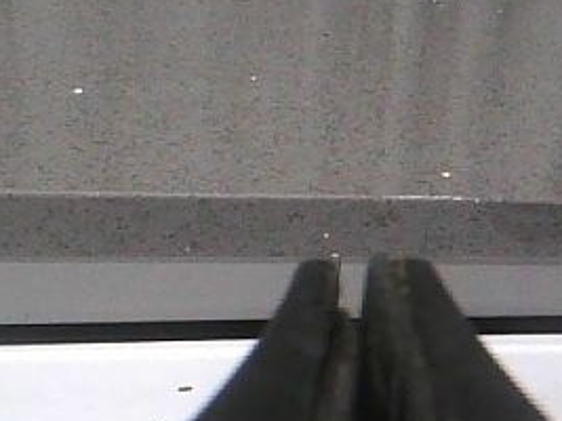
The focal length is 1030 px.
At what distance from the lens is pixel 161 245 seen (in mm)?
599

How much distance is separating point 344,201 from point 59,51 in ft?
0.995

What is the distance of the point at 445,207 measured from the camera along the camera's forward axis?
600 millimetres

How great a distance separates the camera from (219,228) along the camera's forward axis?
0.597 metres

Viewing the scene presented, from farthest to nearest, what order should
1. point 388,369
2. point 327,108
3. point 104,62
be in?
point 104,62 → point 327,108 → point 388,369

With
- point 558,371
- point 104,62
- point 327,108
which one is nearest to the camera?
point 558,371

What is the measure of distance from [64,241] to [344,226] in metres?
0.157

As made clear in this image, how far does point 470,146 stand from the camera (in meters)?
0.668

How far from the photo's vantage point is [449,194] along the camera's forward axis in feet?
1.980

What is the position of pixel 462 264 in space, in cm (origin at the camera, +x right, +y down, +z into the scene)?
(10.9, 3.3, 62.3)

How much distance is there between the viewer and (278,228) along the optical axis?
59.9 centimetres

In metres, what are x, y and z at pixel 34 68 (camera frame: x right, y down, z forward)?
(-0.176, -0.103, 0.753)

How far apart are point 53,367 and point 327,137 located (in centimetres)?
21.5

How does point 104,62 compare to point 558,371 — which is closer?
point 558,371

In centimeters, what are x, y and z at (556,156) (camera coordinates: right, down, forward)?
(18.0, -3.4, 66.1)

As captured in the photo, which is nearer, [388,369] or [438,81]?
[388,369]

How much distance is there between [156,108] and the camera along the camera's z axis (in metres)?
0.697

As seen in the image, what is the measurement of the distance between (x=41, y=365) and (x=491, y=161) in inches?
11.55

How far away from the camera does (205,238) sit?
1.966ft

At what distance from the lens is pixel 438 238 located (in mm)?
610

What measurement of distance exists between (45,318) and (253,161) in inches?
5.90

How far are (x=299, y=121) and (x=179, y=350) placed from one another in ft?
0.566
